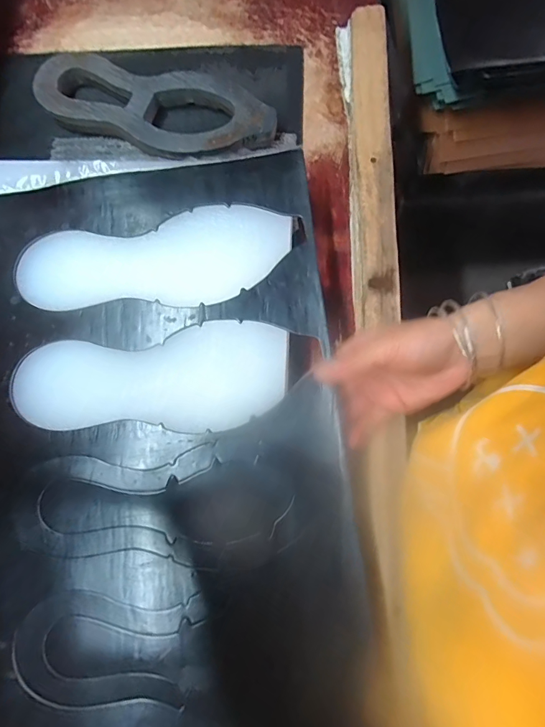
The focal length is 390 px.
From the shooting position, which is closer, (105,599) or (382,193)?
(105,599)

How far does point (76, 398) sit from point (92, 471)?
0.195ft

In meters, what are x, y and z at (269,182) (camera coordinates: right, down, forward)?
(-0.003, -0.157, 0.337)

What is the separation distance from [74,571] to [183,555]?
80 mm

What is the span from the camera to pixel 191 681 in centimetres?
27.1

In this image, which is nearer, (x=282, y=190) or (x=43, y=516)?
(x=43, y=516)

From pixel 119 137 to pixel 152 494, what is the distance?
0.358 meters

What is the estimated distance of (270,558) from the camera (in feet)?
0.932

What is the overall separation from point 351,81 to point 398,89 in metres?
0.436

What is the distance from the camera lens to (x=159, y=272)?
0.330m

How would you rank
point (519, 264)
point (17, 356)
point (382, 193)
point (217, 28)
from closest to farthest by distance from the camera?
1. point (17, 356)
2. point (382, 193)
3. point (217, 28)
4. point (519, 264)

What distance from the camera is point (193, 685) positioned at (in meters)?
0.270

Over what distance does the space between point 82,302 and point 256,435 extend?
0.184 metres

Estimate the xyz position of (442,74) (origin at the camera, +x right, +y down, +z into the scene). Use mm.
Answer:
(296, -502, 679)

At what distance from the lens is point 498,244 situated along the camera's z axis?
1.171m

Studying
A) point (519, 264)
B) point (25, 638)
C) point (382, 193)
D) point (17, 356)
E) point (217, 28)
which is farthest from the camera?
point (519, 264)

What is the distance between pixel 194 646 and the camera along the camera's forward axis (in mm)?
275

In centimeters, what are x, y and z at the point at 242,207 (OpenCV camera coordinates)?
(-2.6, -13.5, 33.8)

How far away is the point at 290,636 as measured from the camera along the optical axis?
0.900ft

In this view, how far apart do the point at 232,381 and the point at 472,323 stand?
0.590ft

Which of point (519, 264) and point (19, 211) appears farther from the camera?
point (519, 264)

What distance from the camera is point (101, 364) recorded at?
0.318 m

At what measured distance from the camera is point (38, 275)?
336 mm
